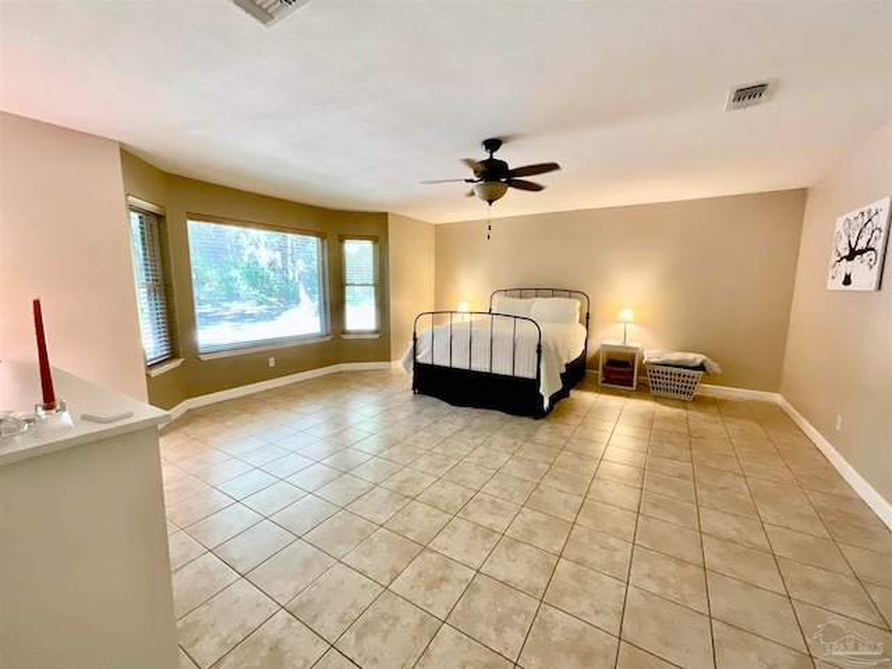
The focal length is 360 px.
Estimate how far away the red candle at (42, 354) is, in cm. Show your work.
Endpoints: (38, 298), (50, 409)
Physical size ≈ 31.9 cm
Size in pixels = √((50 − 38)² + (409 − 298)²) = 112 px
Depth = focal length × physical size ÷ size in pixels = 360 × 31.9 ÷ 112 = 102.5 cm
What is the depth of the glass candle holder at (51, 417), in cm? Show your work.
Endpoints: (34, 424), (71, 416)
Physical size ≈ 10.6 cm
Size in pixels = √((71 − 34)² + (424 − 416)²) = 38 px
Depth = focal length × physical size ÷ size in pixels = 360 × 10.6 ÷ 38 = 100.4 cm
